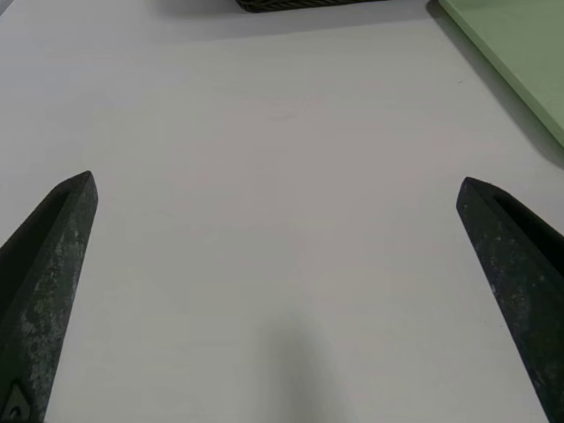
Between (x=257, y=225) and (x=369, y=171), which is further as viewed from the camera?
(x=369, y=171)

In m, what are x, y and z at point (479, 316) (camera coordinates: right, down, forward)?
(0.080, 0.043, 0.206)

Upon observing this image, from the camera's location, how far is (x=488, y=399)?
18.1 cm

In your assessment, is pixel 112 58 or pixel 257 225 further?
pixel 112 58

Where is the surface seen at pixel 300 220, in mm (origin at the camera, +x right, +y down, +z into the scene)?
(9, 5, 249)

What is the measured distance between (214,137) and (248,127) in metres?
0.024

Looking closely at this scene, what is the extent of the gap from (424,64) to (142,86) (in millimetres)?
208

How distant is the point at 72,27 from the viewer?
1.479ft

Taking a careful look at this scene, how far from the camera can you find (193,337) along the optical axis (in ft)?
0.665

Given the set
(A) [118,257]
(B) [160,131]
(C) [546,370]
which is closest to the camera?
(C) [546,370]

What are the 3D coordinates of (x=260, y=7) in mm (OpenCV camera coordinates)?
(-21, -188, 443)

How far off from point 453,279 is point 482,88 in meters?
0.168

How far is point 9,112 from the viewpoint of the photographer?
13.45 inches

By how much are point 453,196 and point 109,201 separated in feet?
0.606

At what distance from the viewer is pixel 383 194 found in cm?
26.2

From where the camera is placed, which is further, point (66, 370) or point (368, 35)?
point (368, 35)

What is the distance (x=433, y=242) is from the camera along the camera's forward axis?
0.236m

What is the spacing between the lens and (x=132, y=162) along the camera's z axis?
29.1 centimetres

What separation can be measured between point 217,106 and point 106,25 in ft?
0.655

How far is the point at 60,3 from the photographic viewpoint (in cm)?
50.1

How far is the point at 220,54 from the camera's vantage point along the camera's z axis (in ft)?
1.279

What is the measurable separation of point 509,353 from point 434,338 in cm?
2.7

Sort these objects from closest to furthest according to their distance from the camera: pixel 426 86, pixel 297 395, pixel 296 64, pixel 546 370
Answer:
1. pixel 546 370
2. pixel 297 395
3. pixel 426 86
4. pixel 296 64
